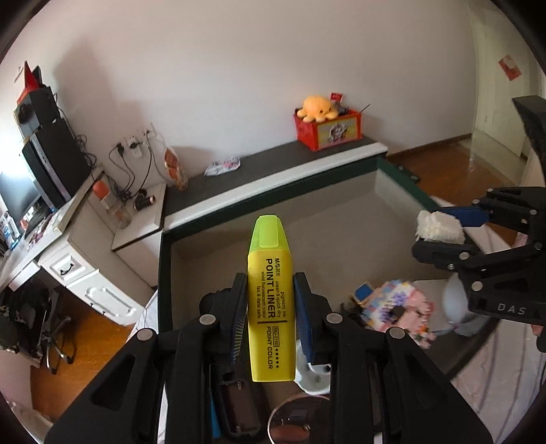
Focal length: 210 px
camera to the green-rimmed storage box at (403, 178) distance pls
It's about 19.9 cm away.
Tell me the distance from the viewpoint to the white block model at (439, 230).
Somewhere near 11.3 cm.
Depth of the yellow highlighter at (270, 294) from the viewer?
Maybe 10.3 cm.
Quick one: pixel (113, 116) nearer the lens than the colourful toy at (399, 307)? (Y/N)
N
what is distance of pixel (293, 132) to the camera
Estimated at 113.0 cm.
